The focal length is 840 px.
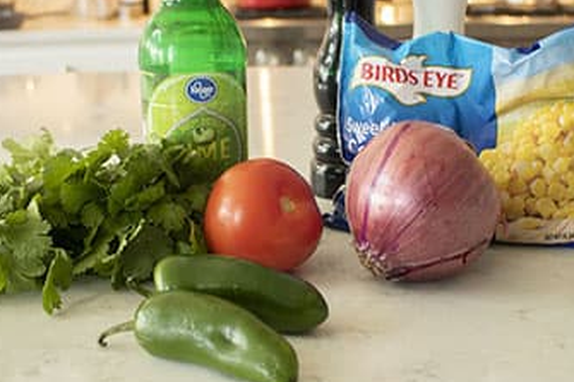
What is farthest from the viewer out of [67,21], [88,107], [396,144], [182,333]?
[67,21]

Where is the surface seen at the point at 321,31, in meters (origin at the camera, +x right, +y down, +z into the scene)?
(0.10, -0.49, 2.55)

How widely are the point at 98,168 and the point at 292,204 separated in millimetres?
150

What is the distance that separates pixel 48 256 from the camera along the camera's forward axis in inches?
24.5

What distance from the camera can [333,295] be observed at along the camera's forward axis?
626mm

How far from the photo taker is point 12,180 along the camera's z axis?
658mm

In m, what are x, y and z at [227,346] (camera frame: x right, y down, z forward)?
(-0.03, 0.09, 0.49)

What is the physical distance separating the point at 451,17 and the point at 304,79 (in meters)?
0.83

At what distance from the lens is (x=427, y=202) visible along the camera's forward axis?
599mm

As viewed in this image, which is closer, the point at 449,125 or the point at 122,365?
the point at 122,365

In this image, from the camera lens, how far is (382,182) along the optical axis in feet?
2.02

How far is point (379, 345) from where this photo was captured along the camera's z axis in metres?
0.54

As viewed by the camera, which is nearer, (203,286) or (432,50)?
(203,286)

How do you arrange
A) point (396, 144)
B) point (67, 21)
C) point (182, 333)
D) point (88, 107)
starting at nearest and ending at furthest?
point (182, 333) < point (396, 144) < point (88, 107) < point (67, 21)

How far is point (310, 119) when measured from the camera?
1.26 metres

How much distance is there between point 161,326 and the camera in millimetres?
512

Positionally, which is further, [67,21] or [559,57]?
[67,21]

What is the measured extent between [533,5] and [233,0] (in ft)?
3.36

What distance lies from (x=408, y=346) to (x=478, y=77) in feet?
0.90

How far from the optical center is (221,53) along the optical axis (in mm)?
737

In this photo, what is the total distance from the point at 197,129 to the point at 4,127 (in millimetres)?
618

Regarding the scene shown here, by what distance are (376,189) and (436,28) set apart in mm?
280

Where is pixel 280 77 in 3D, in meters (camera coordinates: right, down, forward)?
(-0.01, -0.23, 1.67)
